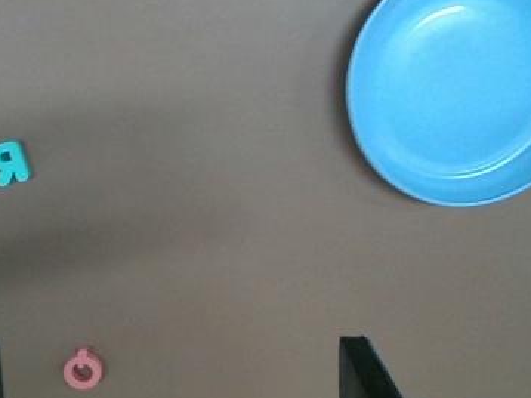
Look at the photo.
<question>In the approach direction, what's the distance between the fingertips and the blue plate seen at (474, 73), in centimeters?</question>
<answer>About 30.2 centimeters.</answer>
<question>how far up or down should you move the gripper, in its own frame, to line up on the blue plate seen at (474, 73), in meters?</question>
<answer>Up: 0.077 meters.</answer>
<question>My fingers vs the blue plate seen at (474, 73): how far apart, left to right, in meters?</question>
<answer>Right: 0.226 meters.</answer>
